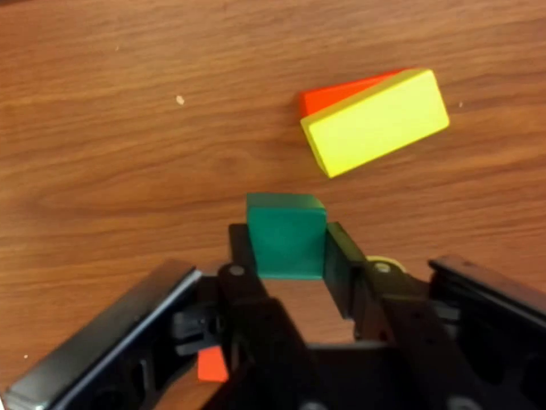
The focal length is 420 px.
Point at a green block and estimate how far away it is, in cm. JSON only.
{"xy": [286, 215], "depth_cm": 16.3}
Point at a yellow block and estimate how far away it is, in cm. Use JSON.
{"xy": [392, 114], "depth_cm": 19.1}
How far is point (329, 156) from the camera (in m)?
0.197
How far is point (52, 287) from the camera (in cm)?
30.6
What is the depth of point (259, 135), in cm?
26.0
